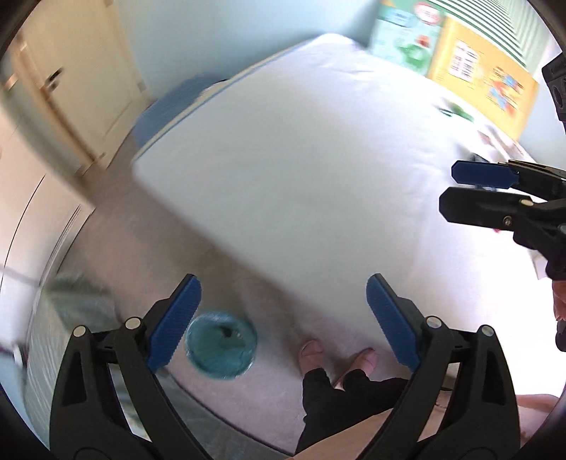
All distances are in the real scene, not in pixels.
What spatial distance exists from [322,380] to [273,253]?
2.197ft

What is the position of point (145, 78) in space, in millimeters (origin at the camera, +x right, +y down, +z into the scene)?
(-1170, -1218, 1243)

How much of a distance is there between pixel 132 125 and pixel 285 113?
75.05 inches

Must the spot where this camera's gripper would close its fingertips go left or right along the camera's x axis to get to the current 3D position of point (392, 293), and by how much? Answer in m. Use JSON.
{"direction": "right", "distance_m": 0.048}

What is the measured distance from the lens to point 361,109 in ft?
1.046

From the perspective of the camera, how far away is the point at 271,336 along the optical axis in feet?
2.729

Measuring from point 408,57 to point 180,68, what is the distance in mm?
1257

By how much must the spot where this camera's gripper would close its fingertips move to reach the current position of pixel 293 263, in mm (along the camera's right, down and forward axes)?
(8, 4, 86)

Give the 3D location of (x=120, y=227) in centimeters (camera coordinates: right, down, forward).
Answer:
(-100.3, 2.1, 105.7)

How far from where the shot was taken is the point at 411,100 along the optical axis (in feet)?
1.127

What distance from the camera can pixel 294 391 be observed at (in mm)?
726

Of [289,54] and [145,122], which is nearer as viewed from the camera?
[289,54]

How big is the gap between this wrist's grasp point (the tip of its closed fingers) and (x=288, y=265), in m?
0.085

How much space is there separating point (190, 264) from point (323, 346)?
70.7 cm

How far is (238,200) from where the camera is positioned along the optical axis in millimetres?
247

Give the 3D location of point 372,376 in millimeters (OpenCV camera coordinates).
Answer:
(388, 678, 747)

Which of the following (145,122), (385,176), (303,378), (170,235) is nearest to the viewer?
(385,176)

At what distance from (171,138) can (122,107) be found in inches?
67.42

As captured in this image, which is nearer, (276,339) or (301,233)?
(301,233)

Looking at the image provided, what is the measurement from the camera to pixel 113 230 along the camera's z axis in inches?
41.32

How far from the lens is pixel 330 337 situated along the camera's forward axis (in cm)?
82.7

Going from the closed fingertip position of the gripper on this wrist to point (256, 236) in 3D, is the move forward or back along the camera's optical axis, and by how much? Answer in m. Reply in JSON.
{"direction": "forward", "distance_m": 0.098}

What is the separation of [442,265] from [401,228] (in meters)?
0.070

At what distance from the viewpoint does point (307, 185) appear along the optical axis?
25.4 centimetres

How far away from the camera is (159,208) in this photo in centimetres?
109.9

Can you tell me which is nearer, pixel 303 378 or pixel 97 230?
pixel 303 378

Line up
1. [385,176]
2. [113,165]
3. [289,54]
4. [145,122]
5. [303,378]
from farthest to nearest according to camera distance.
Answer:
[113,165] > [145,122] > [303,378] > [289,54] > [385,176]
